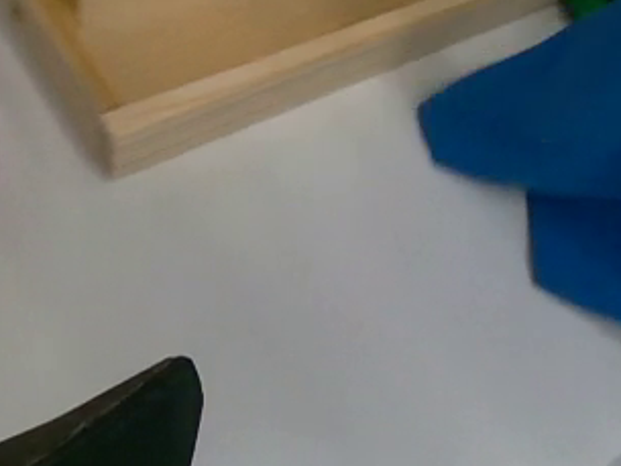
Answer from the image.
i need the depth for the surface at (x=127, y=163)
(A) 49.0 centimetres (B) 30.2 centimetres
(A)
i need the depth for the surface at (x=322, y=133)
(A) 33.3 centimetres (B) 55.0 centimetres
(B)
i need the depth for the surface at (x=165, y=123)
(A) 47.6 centimetres (B) 75.9 centimetres (C) 29.8 centimetres (D) 18.7 centimetres
(A)
i need the depth for the surface at (x=174, y=332)
(A) 25.3 centimetres (B) 46.6 centimetres
(B)
i need the depth for the surface at (x=62, y=401)
(A) 43.8 centimetres (B) 25.8 centimetres
(A)
i need the depth for the surface at (x=377, y=25)
(A) 88.5 centimetres (B) 53.7 centimetres
(B)
What distance is there between the surface at (x=165, y=123) and the surface at (x=377, y=25)?
(A) 9.1 centimetres (B) 15.9 centimetres (C) 27.9 centimetres (D) 48.9 centimetres
(B)
